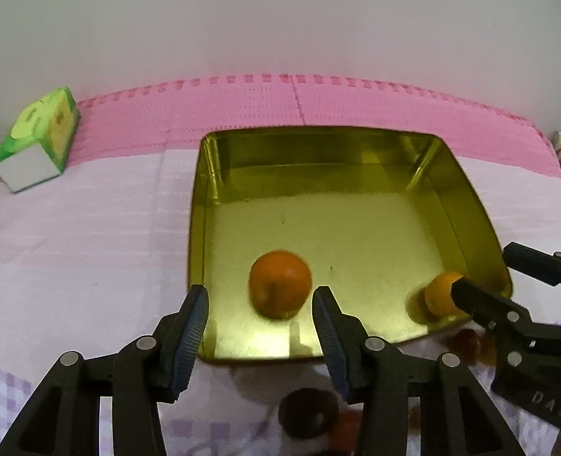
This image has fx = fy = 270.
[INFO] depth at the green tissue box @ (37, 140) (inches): 7.5
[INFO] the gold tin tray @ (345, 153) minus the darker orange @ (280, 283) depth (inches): 3.4
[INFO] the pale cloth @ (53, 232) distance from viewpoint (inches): 7.8
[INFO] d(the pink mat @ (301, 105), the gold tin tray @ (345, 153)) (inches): 4.3
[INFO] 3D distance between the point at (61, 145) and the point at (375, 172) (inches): 14.4
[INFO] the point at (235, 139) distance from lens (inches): 8.3
